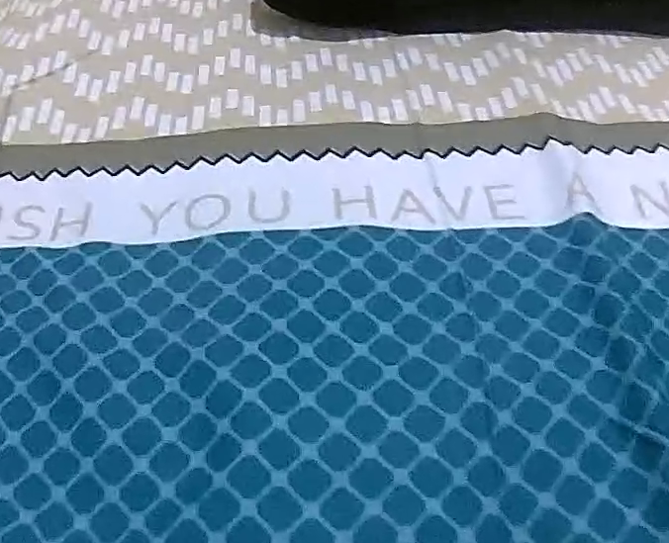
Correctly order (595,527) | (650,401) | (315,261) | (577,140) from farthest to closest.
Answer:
1. (577,140)
2. (315,261)
3. (650,401)
4. (595,527)

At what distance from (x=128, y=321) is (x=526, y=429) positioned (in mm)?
123

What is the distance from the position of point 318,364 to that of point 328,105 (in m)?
0.128

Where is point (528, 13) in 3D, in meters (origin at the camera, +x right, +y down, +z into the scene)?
(0.093, -0.127, 0.332)

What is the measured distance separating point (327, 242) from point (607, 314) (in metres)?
0.093

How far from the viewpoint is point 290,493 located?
0.604 ft

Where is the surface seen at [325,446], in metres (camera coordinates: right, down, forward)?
(-0.002, 0.047, 0.193)

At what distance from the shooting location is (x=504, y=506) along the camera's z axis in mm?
181

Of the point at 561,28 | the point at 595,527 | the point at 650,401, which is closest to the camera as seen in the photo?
the point at 595,527

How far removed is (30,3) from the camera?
0.356m

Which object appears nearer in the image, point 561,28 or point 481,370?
point 481,370

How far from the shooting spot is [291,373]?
208 millimetres

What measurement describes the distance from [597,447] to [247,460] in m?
0.096

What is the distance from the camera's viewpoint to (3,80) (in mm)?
304

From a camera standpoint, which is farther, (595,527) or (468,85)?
(468,85)

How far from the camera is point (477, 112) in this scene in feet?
0.968

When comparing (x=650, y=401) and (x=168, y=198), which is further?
(x=168, y=198)

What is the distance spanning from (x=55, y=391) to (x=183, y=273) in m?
0.057

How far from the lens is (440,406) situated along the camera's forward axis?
202 millimetres

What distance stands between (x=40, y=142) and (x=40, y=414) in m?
0.131

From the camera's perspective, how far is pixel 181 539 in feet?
0.574

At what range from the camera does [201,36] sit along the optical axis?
0.337m

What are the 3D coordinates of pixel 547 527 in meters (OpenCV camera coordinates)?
(0.056, 0.064, 0.177)
